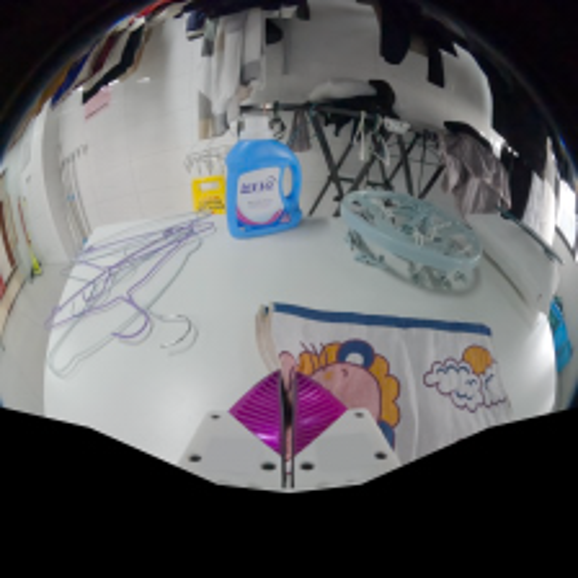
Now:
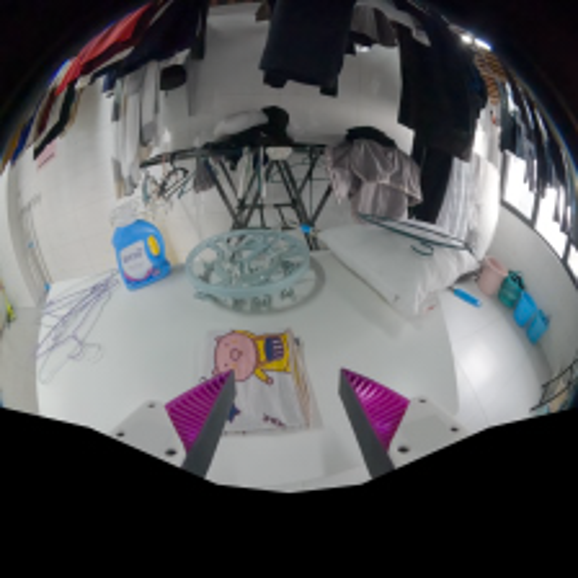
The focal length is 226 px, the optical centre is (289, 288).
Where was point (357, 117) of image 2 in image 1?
[449, 113]
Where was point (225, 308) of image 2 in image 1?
[402, 279]
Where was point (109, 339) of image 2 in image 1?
[210, 307]
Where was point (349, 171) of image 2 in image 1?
[460, 162]
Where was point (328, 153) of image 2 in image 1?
[442, 139]
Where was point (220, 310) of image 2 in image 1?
[396, 281]
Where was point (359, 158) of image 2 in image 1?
[468, 152]
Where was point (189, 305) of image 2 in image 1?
[351, 269]
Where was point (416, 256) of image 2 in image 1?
[548, 261]
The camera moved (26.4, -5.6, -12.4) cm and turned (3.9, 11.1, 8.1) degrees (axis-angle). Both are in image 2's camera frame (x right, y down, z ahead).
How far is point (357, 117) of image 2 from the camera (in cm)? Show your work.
In image 1: (449, 113)
Lens distortion: too large to triangulate
Estimated depth ≈ 127.9 cm
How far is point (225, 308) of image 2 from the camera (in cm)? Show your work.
In image 1: (402, 279)
Lens distortion: too large to triangulate
Estimated depth ≈ 50.0 cm
